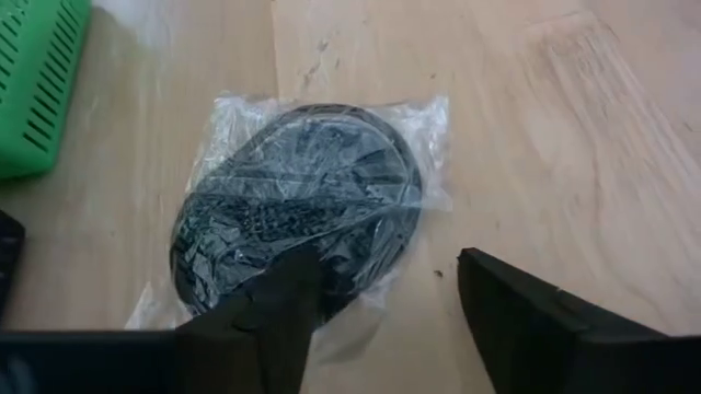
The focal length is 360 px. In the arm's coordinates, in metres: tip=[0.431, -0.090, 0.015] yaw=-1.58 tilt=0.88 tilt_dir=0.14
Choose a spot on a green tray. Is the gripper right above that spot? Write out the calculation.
Green tray: pixel (42, 23)
Going straight down, the gripper lands at: (389, 262)
Error right in the picture ≈ -0.154 m
Error up in the picture ≈ 0.114 m
Picture right, in the arm's axes = (cos(yaw), sin(yaw)) = (cos(-1.58), sin(-1.58)) = (-0.009, -1.000)
Picture up, in the arm's axes = (-sin(yaw), cos(yaw)) = (1.000, -0.009)
Move = error right × picture right + error up × picture up = -0.154 × (-0.009, -1.000) + 0.114 × (1.000, -0.009) = (0.115, 0.153) m
Target = tip + move = (0.431, -0.090) + (0.115, 0.153) = (0.546, 0.063) m
Distance to move = √(0.115² + 0.153²) = 0.191 m
Lined up (within 0.02 m)? 0.191 ≥ 0.02, so no
